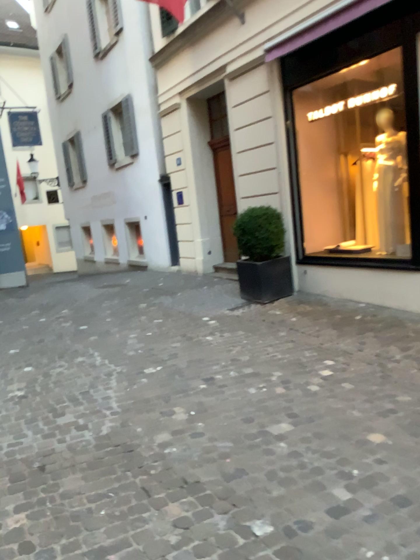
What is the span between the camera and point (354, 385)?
3691mm

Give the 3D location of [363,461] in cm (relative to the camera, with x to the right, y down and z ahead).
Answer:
(87, 106, 259)

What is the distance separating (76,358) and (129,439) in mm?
1878

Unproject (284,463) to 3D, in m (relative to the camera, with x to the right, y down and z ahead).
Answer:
(0.43, 1.07, 2.59)

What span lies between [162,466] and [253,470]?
52 cm

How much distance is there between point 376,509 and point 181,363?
8.05 ft

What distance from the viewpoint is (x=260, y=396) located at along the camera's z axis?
11.6 ft

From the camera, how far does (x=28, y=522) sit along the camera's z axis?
217cm

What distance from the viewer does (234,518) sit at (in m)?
2.15

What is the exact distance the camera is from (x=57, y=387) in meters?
3.86

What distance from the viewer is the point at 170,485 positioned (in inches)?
95.7

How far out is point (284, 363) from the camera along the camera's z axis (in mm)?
4258

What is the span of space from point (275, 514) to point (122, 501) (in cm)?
76

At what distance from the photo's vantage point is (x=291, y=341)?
4.94 meters

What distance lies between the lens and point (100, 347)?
4.98 m

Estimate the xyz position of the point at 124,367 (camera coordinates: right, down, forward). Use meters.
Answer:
(-0.79, 0.88, 4.31)
